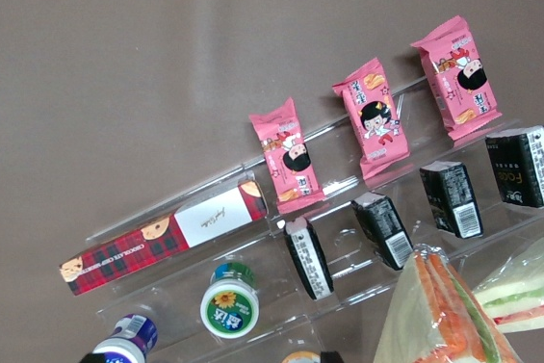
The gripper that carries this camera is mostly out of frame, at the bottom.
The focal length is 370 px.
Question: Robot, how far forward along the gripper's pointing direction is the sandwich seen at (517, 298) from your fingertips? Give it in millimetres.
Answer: 163 millimetres

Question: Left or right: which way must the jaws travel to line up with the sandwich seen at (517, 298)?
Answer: right

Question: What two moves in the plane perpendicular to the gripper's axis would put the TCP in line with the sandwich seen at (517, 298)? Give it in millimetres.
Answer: 250 millimetres right and 29 millimetres down

